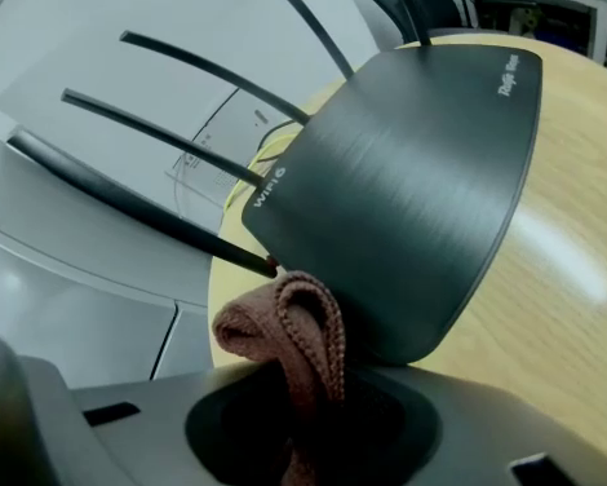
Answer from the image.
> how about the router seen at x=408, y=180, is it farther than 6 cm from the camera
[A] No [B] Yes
B
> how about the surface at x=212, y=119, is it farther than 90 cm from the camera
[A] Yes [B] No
B
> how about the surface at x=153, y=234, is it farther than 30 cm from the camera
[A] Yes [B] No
A
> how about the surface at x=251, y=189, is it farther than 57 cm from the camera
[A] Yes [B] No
B
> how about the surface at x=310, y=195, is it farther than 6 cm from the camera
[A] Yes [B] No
A
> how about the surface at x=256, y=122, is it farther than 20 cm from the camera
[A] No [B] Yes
B
